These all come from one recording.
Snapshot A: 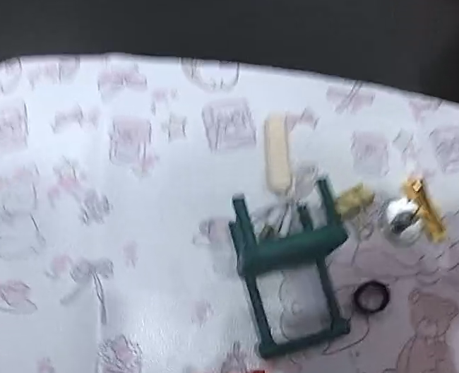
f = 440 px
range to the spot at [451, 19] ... 39.9 cm
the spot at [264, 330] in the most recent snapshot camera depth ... 27.3 cm
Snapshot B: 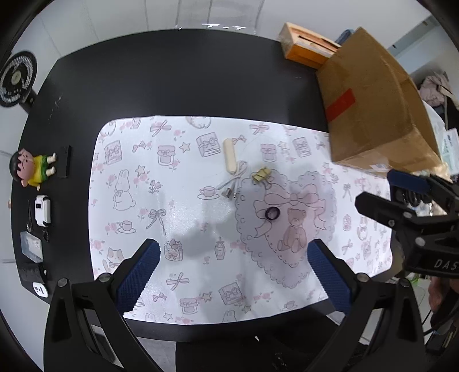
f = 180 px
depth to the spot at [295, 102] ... 35.7 cm
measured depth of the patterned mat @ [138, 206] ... 26.5 cm
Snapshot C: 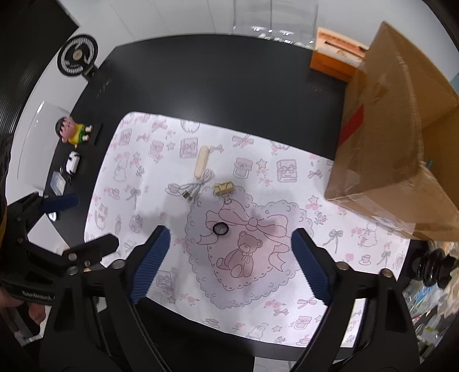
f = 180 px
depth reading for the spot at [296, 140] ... 31.1 cm
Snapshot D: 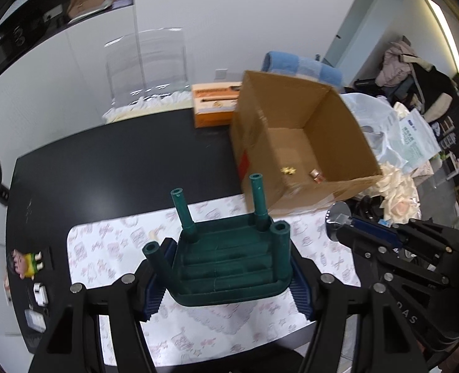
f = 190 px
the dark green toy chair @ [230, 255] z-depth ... 10.3 cm
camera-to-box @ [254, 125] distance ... 35.0 cm
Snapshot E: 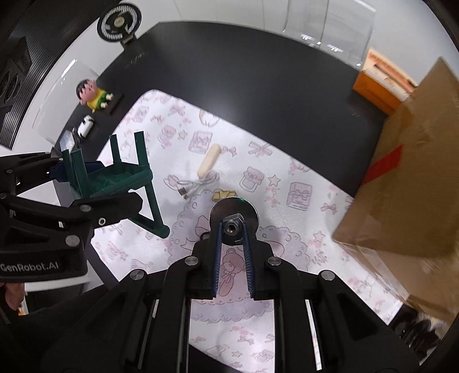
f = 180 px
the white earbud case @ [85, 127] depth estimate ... 36.3 cm
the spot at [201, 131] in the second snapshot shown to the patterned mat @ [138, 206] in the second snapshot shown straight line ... 17.2 cm
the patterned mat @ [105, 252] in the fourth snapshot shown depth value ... 37.5 cm
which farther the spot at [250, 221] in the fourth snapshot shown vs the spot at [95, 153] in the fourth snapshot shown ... The spot at [95, 153] in the fourth snapshot shown
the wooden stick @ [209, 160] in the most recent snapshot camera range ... 29.2 cm
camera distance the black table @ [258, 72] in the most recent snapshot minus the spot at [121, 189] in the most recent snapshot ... 21.4 cm
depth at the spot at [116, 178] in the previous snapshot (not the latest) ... 45.5 cm
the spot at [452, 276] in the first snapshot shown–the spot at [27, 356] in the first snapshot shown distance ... 32.4 cm
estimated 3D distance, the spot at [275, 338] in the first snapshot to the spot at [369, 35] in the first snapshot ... 28.4 cm
